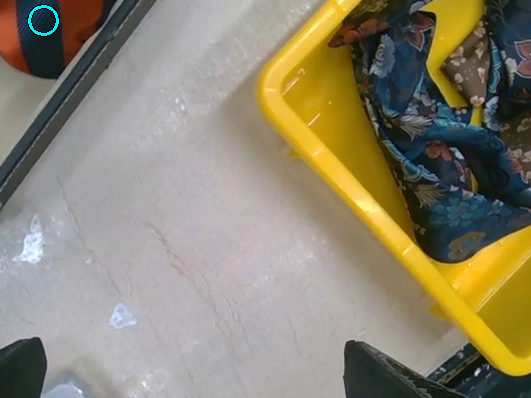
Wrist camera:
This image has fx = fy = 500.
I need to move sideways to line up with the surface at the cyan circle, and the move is 67 mm left.
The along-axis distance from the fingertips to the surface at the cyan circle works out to 139 mm.
